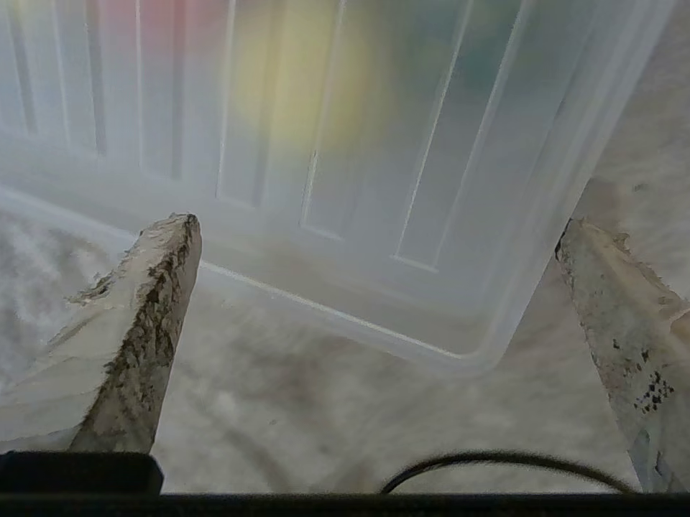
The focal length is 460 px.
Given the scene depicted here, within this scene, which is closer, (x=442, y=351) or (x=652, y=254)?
(x=652, y=254)

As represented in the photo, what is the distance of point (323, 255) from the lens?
10.43 inches

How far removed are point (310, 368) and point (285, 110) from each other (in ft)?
0.56

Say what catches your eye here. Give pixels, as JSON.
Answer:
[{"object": "thin black cable", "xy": [501, 459]}]

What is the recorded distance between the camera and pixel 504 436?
29.7 cm

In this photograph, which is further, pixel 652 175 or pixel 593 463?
pixel 593 463

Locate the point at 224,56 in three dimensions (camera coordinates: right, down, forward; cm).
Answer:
(-5.8, -9.8, 22.2)

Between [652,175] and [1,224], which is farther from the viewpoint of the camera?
[1,224]

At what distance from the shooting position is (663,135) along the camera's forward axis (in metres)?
0.19

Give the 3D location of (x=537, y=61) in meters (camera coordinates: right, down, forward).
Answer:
(0.078, -0.080, 0.189)

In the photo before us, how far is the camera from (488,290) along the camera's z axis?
24.7 cm

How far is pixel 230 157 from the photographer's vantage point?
9.82 inches

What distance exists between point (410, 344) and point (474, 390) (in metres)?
0.05

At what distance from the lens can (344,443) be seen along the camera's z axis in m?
0.35

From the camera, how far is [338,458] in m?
0.36

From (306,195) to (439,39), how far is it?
0.10 metres

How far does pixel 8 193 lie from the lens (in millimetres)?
306

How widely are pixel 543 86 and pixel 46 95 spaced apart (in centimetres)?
26.2
